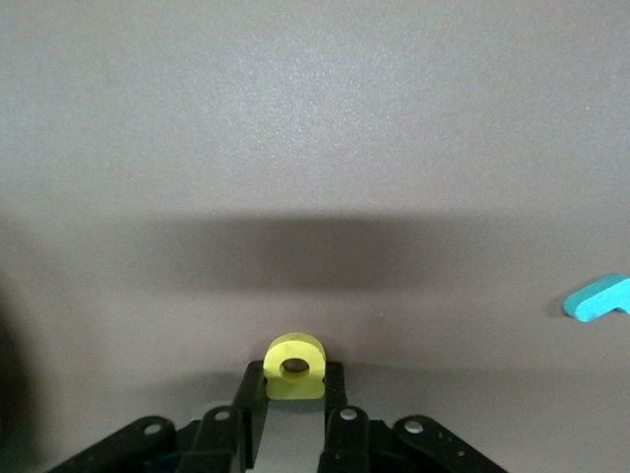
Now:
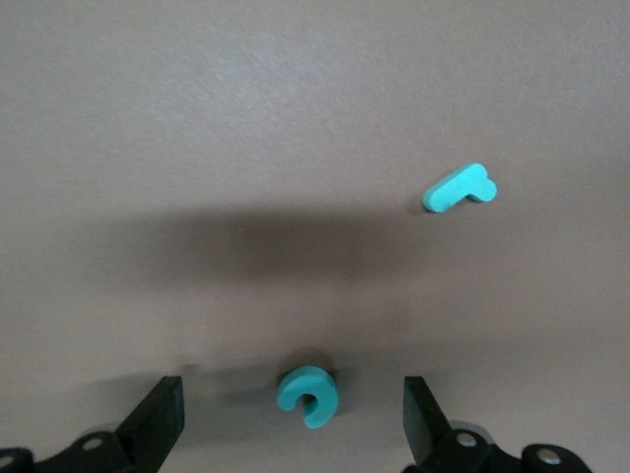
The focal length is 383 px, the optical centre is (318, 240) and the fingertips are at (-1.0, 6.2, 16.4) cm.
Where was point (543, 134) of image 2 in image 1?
out of view
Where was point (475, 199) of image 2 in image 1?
[623, 312]
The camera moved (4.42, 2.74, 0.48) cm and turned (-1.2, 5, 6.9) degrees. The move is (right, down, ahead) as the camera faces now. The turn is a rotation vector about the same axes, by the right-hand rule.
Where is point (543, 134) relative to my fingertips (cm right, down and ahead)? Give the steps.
In image 1: out of view, so can't triangulate
Estimated depth ≈ 15.4 cm
Right of the camera ≈ 9.2 cm
Down from the camera ≈ -4.3 cm
Offset = (right, down, depth) − fingertips = (9.2, -4.3, 15.4) − (-1.0, 6.2, 16.4) = (10.2, -10.5, -1.0) cm
Between the fingers? no
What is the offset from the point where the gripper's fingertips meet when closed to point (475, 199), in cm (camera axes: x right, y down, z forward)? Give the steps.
In image 1: (623, 312)
Lens distortion: small
Corrected for the turn = (623, 312) rotated by (1.2, -5, -6.9) degrees = (577, 267)
Parallax in x = 577 − 475 = 102 px
Pixels from centre = 577 − 318 = 259 px
Depth = (focal length × move right − pixels from centre × move ahead) ÷ parallax = (383 × 4.42 − 259 × 0.48) ÷ 102 = (1692.86 − 124.32) ÷ 102 = 1568.54 ÷ 102 = 15.4 cm
Right of the camera = (x − centre x) × depth ÷ focal length = (475 − 318) × 15.4 ÷ 383 = 6.3 cm
Down from the camera = (y − centre y) × depth ÷ focal length = (199 − 240) × 15.4 ÷ 383 = -1.6 cm
Offset = (right, down, depth) − fingertips = (6.3, -1.6, 15.4) − (-1.0, 6.2, 16.4) = (7.3, -7.8, -1.0) cm
Between the fingers? no
